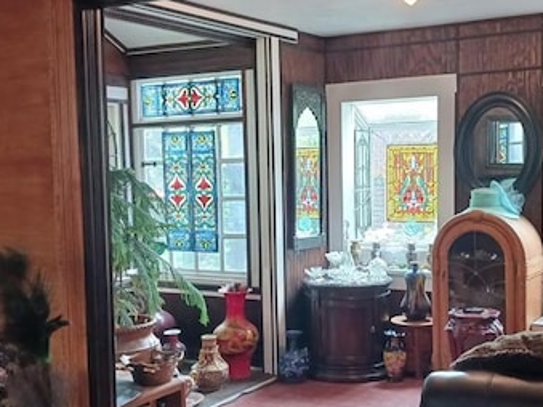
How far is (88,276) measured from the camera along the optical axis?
8.34 ft

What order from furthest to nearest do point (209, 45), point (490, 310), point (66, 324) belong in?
point (209, 45) → point (490, 310) → point (66, 324)

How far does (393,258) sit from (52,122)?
384 cm

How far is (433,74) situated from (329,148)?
0.98 meters

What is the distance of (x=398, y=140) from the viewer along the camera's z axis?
612cm

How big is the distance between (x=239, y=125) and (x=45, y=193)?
3.34m

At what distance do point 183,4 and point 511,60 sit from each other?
2.25 m

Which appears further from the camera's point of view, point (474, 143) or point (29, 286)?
point (474, 143)

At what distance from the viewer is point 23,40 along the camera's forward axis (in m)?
2.63

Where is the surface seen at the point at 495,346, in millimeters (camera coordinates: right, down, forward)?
(889, 568, 3010)

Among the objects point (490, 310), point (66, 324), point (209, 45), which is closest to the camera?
point (66, 324)

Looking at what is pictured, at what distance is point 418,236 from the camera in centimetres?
600

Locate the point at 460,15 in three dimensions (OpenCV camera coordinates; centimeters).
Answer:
(126, -126, 518)

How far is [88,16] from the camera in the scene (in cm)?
254

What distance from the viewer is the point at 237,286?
223 inches

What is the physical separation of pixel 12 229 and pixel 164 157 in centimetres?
363

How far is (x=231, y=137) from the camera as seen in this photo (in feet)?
19.5

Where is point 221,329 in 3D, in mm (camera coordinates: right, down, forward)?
(-347, 887, 5490)

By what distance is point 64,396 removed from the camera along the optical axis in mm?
2382

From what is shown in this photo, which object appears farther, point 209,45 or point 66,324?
point 209,45

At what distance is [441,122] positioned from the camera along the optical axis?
218 inches

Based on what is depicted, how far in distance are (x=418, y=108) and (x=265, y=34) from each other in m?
1.36

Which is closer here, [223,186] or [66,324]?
[66,324]
